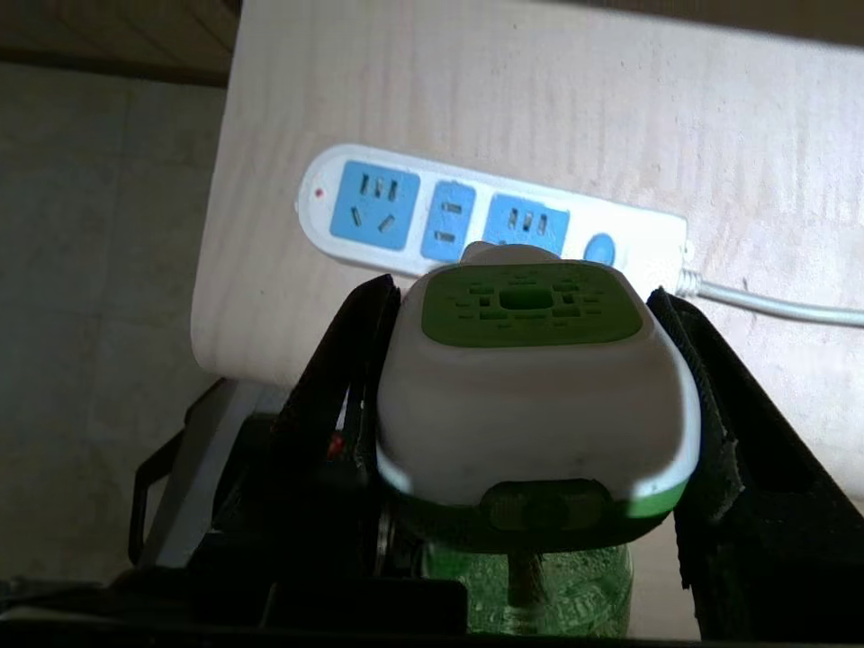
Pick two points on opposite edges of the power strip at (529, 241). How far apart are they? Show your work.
True span ≈ 17.9 cm
Edge pixels: (299, 192), (679, 274)
Span in the image = √((679 - 299)² + (274 - 192)²) = 389 px
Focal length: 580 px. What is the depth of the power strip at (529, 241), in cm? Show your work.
Distance = focal length · true span / span in the image = 580 · 17.9 / 389 = 26.7 cm
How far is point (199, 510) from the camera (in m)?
0.888
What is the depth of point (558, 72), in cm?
28.2
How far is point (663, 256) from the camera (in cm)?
25.3
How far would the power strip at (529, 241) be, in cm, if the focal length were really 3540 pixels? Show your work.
Distance = focal length · true span / span in the image = 3540 · 17.9 / 389 = 162.9 cm
